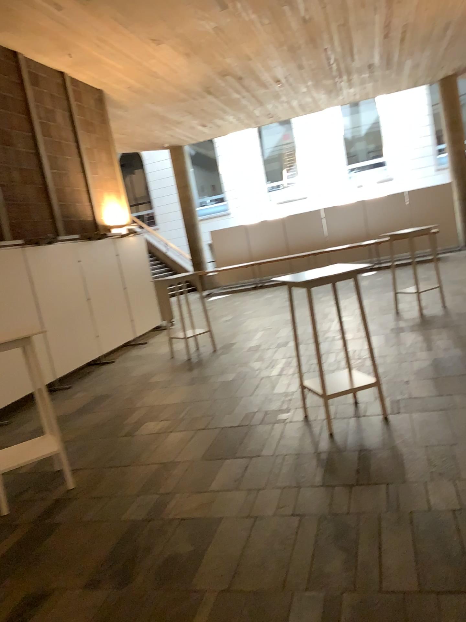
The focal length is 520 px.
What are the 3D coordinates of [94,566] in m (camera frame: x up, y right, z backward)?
(-1.38, -0.73, -2.73)

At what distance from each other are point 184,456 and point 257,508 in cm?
105

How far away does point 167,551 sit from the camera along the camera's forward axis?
274cm

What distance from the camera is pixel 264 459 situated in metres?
3.66

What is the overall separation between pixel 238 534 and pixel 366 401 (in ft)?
6.64

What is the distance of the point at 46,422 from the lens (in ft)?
12.4

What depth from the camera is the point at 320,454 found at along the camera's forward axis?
11.8ft

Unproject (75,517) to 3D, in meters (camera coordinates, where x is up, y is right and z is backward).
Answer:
(-1.36, -1.00, -3.30)

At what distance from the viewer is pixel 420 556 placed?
7.72 feet

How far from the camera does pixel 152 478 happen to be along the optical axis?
3674 mm

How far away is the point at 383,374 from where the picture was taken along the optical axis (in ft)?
16.2

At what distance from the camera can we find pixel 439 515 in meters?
2.64

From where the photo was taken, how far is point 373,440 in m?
3.66

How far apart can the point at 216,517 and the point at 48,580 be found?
94cm

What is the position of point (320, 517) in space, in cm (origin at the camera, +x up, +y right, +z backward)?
(-116, 48, -282)
